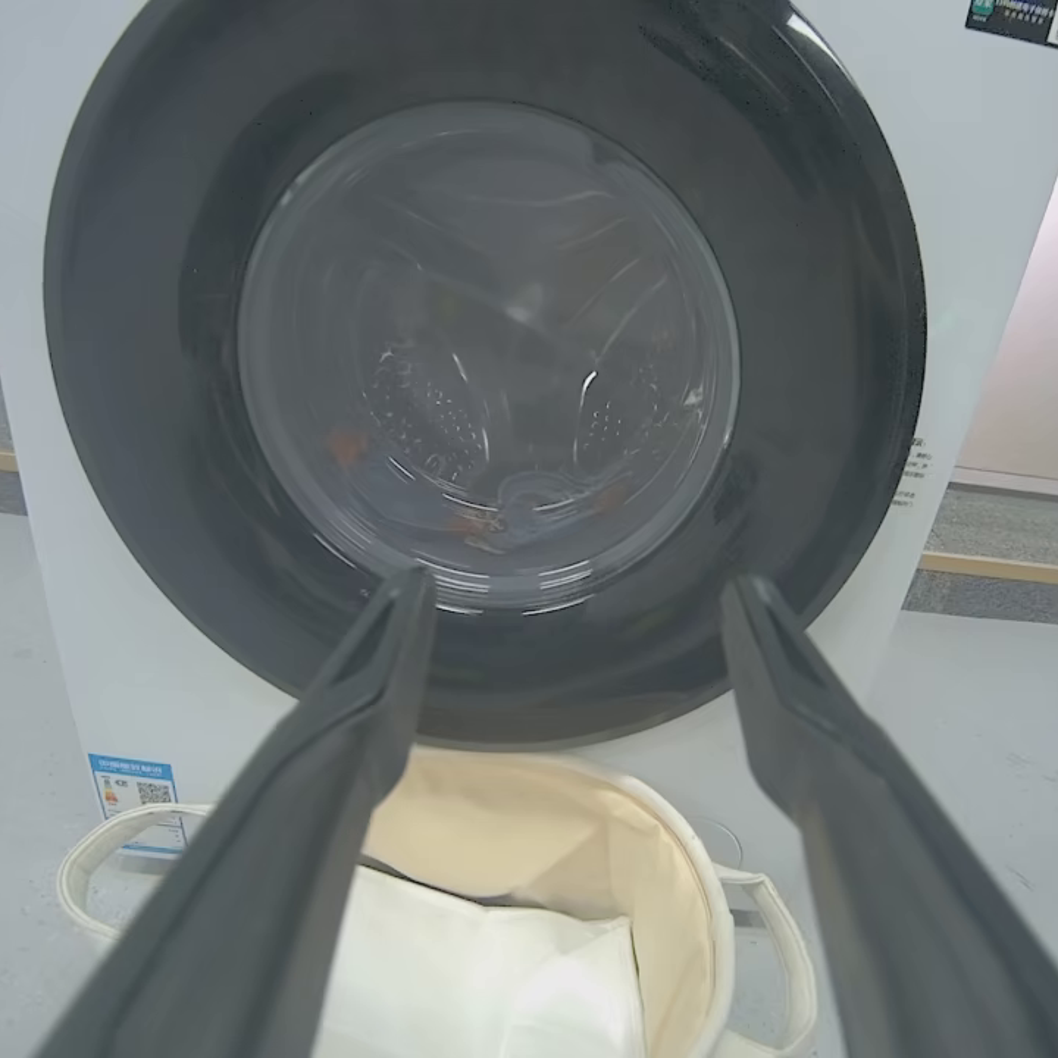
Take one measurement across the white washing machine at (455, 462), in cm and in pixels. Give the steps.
Real size ≈ 59.1 cm
Edge pixels: (19, 462), (952, 462)
Apparent size = 952 - 19 = 933 px
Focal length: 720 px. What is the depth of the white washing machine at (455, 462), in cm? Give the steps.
Depth = focal length × real size / apparent size = 720 × 59.1 / 933 = 45.6 cm
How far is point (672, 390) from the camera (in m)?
0.44
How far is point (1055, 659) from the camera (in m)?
1.13
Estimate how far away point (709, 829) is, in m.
0.60
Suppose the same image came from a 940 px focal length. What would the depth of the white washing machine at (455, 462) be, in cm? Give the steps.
Depth = focal length × real size / apparent size = 940 × 59.1 / 933 = 59.5 cm
